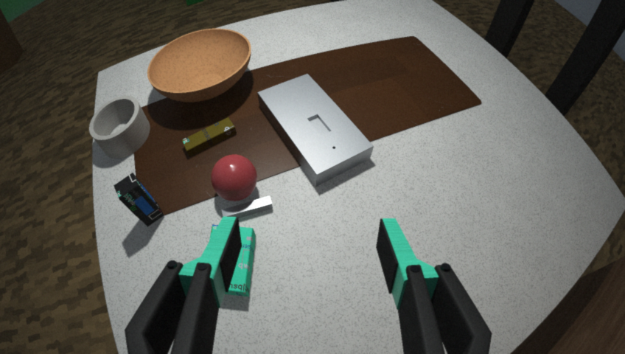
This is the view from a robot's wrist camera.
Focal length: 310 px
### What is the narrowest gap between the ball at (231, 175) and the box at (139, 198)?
8 centimetres.

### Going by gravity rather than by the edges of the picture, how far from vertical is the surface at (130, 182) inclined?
90 degrees.

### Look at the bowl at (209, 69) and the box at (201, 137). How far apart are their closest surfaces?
4 centimetres.

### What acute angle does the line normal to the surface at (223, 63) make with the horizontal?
53 degrees.

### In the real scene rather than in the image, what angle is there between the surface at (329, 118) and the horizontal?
0 degrees.

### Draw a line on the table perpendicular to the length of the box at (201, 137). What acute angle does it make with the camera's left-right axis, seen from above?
54 degrees.

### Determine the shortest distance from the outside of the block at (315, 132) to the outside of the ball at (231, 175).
6 centimetres.

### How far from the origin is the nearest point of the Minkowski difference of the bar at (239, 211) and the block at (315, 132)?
6 centimetres.

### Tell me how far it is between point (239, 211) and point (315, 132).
14 centimetres.

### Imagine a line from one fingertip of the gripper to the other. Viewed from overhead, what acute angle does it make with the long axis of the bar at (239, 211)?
20 degrees.

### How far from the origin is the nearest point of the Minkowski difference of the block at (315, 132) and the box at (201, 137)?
5 centimetres.

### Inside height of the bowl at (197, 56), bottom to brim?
6 centimetres.

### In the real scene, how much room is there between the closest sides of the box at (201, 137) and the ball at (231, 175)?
6 centimetres.

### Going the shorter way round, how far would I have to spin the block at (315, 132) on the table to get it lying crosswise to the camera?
59 degrees.

